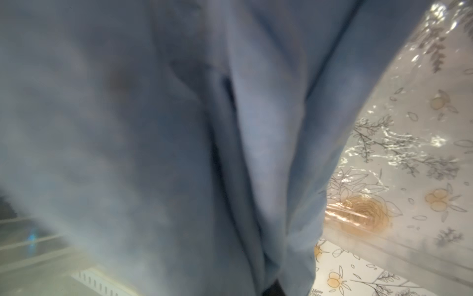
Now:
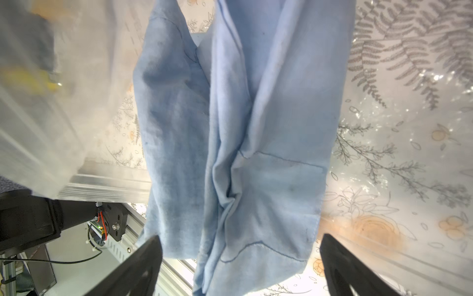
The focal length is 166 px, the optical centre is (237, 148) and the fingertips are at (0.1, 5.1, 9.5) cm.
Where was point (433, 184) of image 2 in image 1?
[426, 158]
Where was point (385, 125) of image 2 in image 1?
[383, 93]
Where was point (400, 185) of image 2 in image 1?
[392, 161]
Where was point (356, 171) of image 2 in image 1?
[347, 148]
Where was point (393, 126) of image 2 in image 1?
[391, 94]
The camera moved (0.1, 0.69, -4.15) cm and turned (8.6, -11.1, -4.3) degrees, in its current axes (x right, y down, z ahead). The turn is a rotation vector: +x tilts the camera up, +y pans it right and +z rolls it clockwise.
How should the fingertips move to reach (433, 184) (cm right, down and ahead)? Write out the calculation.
In image 1: (426, 158)
Lens distortion: small
Without the rotation = (426, 158) rotated by (-8.6, 11.1, 4.3) degrees = (529, 212)
Shift in x = 529 - 433 = 96 px
Pixels from centre = 529 - 237 = 292 px
Depth = (focal length · move right - pixels from centre · move ahead) / shift = (166 · 0.1 - 292 · (-4.15)) / 96 = (16.6 - (-1211.8)) / 96 = 1228.4 / 96 = 12.8 cm
Right of the camera ≈ 15.2 cm
Down from the camera ≈ 2.6 cm
Offset = (right, down, depth) - fingertips = (15.2, 2.6, 12.8) - (0.1, 5.1, 9.5) = (15.1, -2.5, 3.3) cm
Between the fingers? no
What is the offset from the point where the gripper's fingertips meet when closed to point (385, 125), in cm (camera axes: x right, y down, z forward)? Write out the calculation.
In image 1: (383, 93)
Lens distortion: small
Without the rotation = (383, 93) rotated by (-8.6, 11.1, 4.3) degrees = (449, 125)
Shift in x = 449 - 385 = 64 px
Pixels from centre = 449 - 237 = 212 px
Depth = (focal length · move right - pixels from centre · move ahead) / shift = (166 · 0.1 - 212 · (-4.15)) / 64 = (16.6 - (-879.8)) / 64 = 896.4 / 64 = 14.0 cm
Right of the camera = (x - centre x) · depth / focal length = (385 - 237) · 14.0 / 166 = 12.5 cm
Down from the camera = (y - centre y) · depth / focal length = (125 - 148) · 14.0 / 166 = -1.9 cm
Offset = (right, down, depth) - fingertips = (12.5, -1.9, 14.0) - (0.1, 5.1, 9.5) = (12.4, -7.0, 4.5) cm
Between the fingers? no
